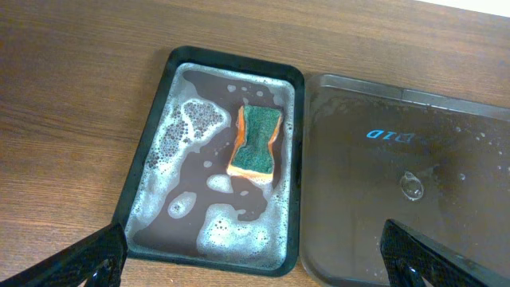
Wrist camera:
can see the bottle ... No.
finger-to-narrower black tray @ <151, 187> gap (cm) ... 23.2
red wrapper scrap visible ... No.
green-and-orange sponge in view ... Yes.
